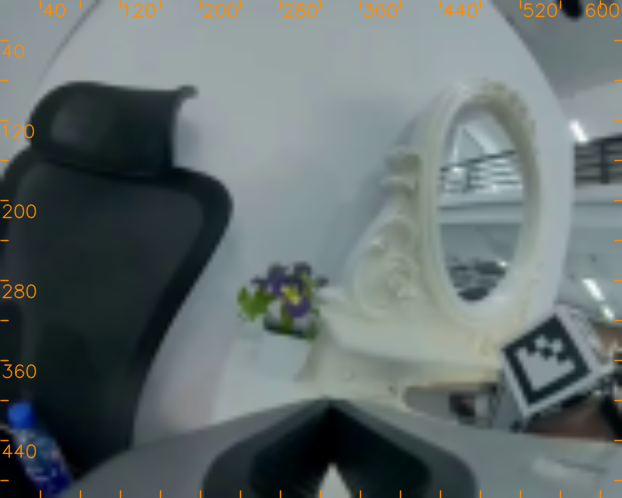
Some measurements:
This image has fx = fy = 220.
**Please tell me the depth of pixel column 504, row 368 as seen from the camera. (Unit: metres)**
About 0.120 m.

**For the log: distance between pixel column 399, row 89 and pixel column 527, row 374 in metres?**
About 0.604 m.

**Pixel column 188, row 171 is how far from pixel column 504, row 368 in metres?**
About 0.435 m.

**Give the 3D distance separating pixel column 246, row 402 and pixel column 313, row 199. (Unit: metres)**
About 0.363 m.

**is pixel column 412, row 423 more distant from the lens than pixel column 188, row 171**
No.

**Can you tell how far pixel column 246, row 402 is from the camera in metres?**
About 0.206 m.

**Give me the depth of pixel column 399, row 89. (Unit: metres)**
About 0.474 m.

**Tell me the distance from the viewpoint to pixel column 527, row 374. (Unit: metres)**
About 0.104 m.

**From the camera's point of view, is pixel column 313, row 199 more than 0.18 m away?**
Yes.

